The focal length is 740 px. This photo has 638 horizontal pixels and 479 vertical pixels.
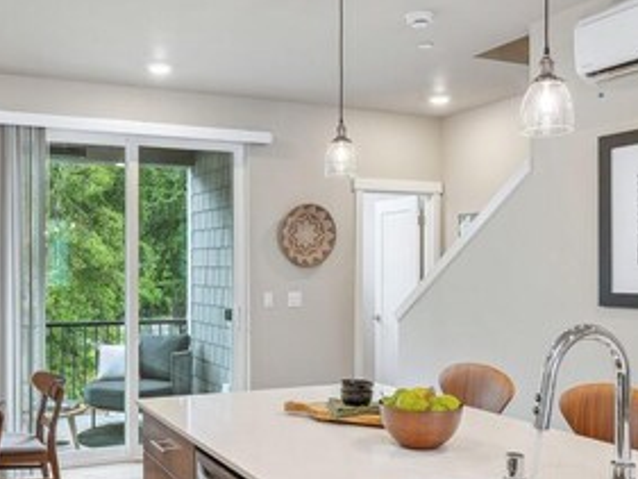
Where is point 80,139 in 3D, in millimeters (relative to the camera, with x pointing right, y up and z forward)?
(-1665, 693, 4971)

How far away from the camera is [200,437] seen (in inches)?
87.6

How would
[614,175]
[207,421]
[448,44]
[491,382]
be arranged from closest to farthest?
[207,421], [491,382], [614,175], [448,44]

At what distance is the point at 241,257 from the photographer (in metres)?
5.49

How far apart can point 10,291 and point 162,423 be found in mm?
2565

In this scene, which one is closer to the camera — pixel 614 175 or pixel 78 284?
pixel 614 175

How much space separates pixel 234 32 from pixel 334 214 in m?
2.18

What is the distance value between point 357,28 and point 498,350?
1878mm

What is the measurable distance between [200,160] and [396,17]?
213 centimetres

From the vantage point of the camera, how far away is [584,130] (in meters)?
3.70

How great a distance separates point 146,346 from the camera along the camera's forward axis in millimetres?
5261

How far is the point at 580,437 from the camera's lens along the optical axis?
237cm

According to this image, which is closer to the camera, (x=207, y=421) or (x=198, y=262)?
(x=207, y=421)

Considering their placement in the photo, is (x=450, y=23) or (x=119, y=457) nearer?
(x=450, y=23)

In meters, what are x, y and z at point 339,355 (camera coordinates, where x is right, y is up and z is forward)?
(0.14, -0.93, 5.91)

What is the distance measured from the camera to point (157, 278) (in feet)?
17.4

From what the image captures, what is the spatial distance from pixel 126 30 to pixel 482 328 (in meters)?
2.52

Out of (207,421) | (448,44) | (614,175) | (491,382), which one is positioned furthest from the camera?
(448,44)

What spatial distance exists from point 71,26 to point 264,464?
9.17ft

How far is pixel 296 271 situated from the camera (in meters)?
5.74

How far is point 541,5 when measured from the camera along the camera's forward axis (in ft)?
12.5

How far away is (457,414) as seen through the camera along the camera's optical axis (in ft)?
6.92

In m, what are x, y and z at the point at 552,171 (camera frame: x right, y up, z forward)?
(1.14, 0.33, 3.84)
